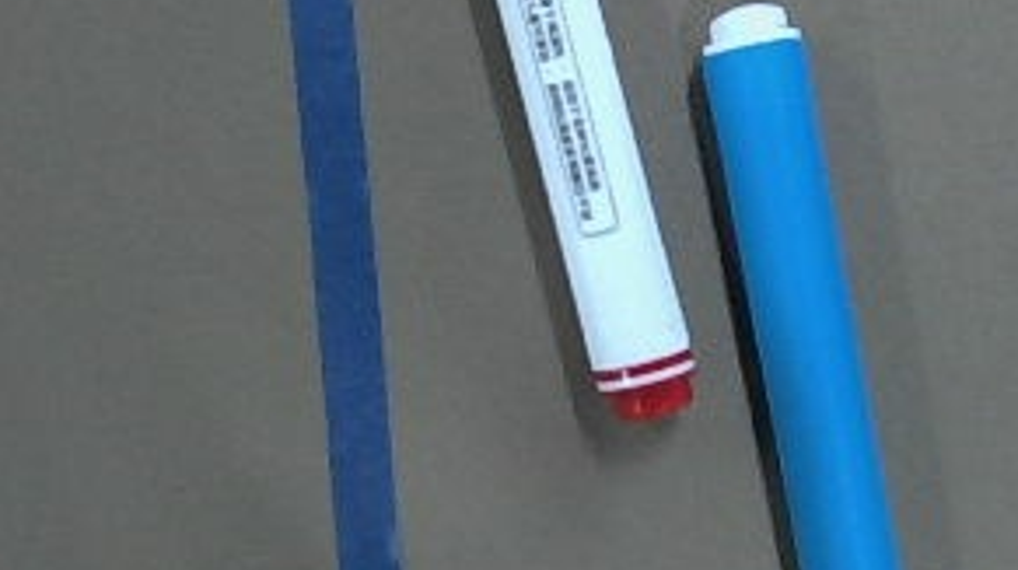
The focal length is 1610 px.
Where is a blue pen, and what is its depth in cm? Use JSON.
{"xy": [753, 57], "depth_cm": 24.1}
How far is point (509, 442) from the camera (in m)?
0.254
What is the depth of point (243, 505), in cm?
25.3
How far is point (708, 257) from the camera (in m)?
0.255
